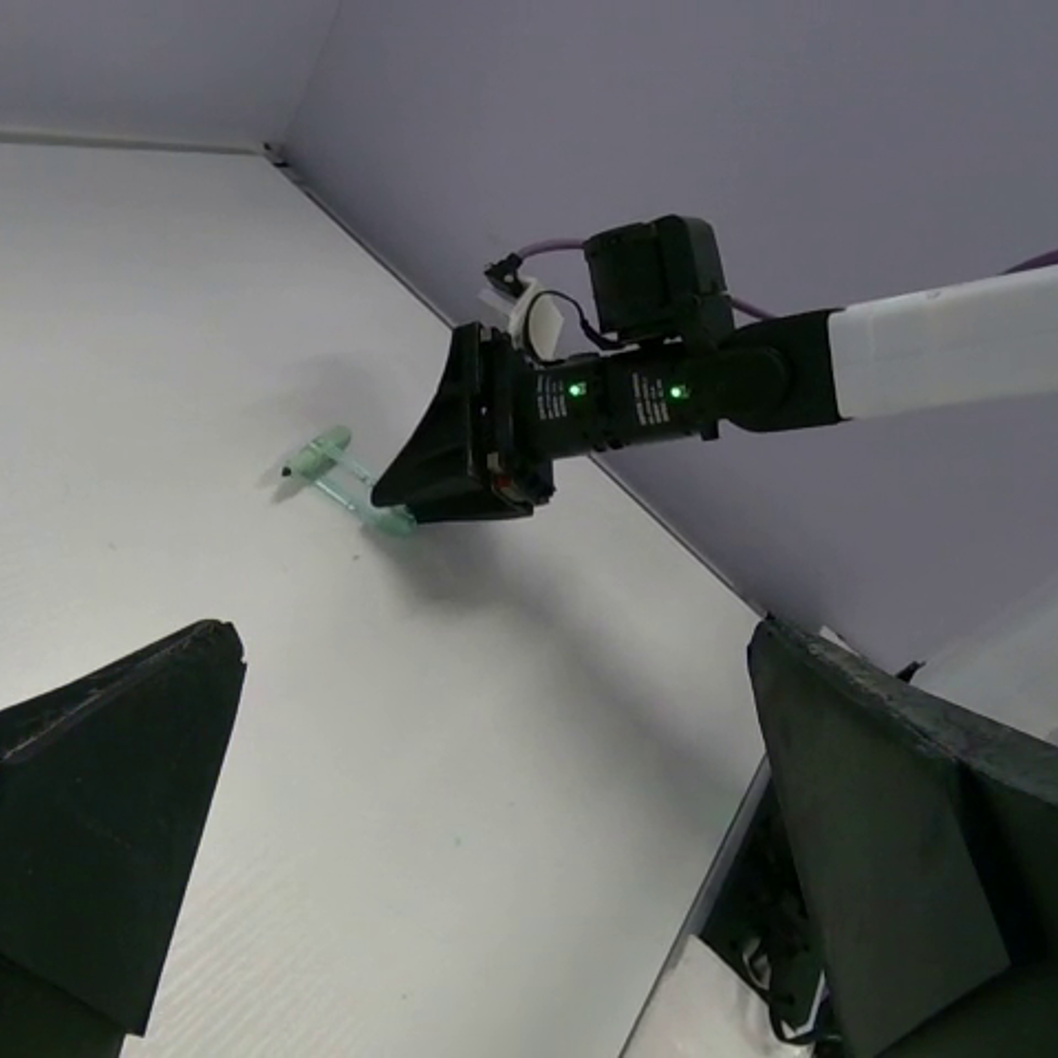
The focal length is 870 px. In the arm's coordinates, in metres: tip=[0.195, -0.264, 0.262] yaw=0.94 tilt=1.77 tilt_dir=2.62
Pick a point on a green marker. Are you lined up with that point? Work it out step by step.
Green marker: pixel (320, 457)
Where the gripper would land if lowered vertically: below the picture
Error right in the picture: about -0.011 m
Error up in the picture: about 0.364 m
Picture right, in the arm's axes = (cos(yaw), sin(yaw)) = (cos(0.94), sin(0.94)) = (0.590, 0.808)
Picture up, in the arm's axes = (-sin(yaw), cos(yaw)) = (-0.808, 0.590)
Move = error right * picture right + error up * picture up = -0.011 * (0.590, 0.808) + 0.364 * (-0.808, 0.590) = (-0.301, 0.206) m
Goal = tip + move = (0.195, -0.264) + (-0.301, 0.206) = (-0.106, -0.058) m
Length of the move = sqrt((-0.301)^2 + 0.206^2) = 0.365 m
Lined up (within 0.02 m)? 0.365 >= 0.02, so no
